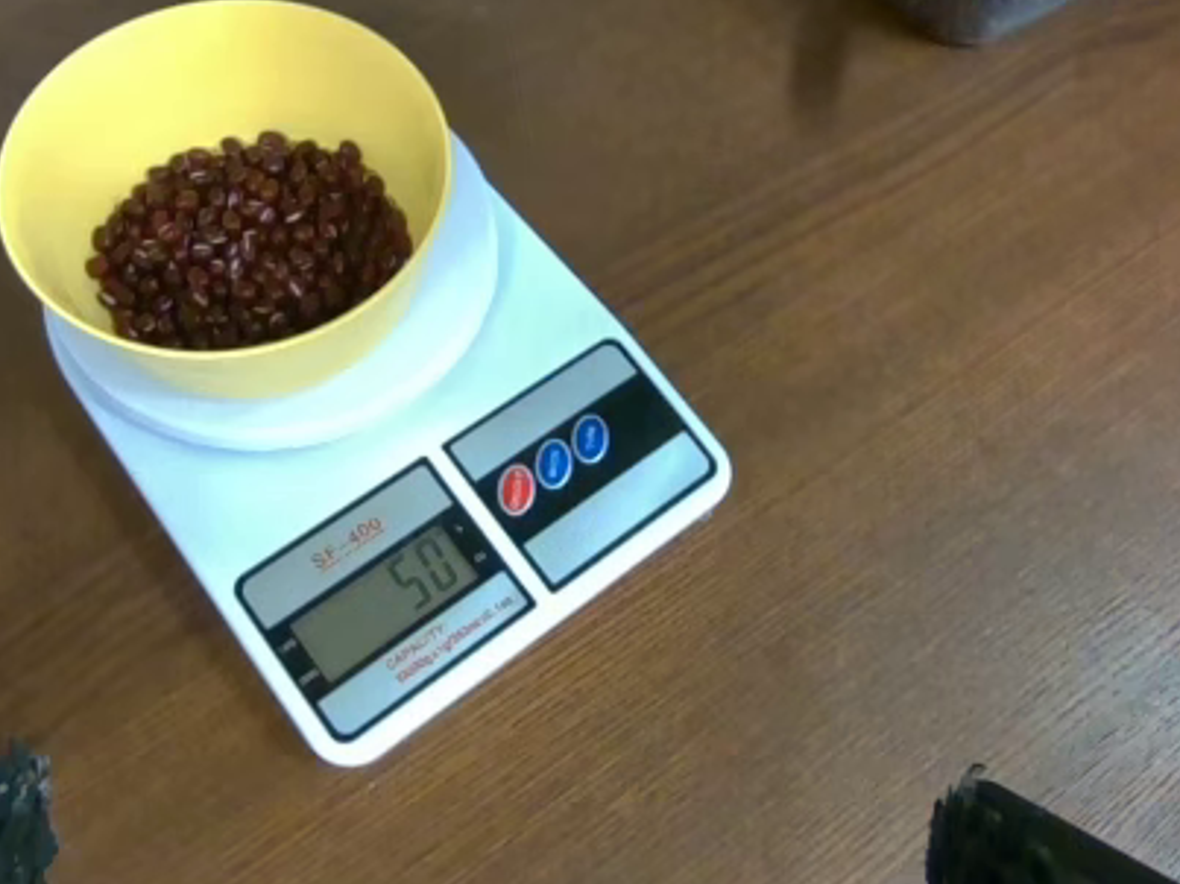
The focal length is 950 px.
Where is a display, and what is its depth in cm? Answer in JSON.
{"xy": [396, 589], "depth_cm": 27.5}
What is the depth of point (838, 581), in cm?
30.3
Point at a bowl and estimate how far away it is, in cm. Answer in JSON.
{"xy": [226, 62], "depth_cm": 28.5}
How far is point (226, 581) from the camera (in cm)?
27.0
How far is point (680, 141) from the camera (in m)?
0.373
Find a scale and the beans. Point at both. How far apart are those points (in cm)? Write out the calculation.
Scale: pixel (578, 560), depth: about 28.4 cm
Beans: pixel (250, 238), depth: about 27.9 cm
Gap in the image plane: about 13.6 cm
Depth gap = 28.4 - 27.9 = 0.5 cm
Distance = sqrt(gap in the image plane^2 + depth gap^2) = sqrt(13.6^2 + 0.5^2) = 13.6 cm
